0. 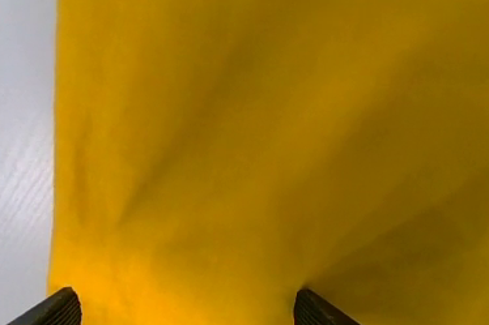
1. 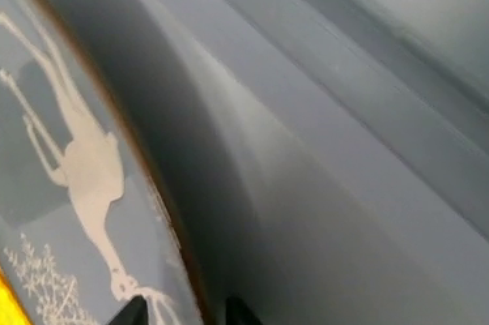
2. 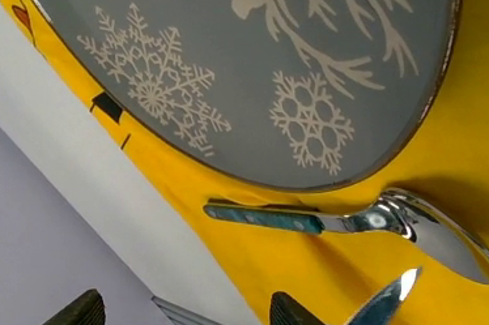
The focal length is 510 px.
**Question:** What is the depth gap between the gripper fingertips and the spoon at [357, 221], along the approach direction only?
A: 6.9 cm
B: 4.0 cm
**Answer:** A: 6.9 cm

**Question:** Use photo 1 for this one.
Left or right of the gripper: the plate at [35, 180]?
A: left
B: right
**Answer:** A: left

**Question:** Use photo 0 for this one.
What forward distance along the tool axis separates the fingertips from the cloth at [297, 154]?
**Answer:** 0.9 cm

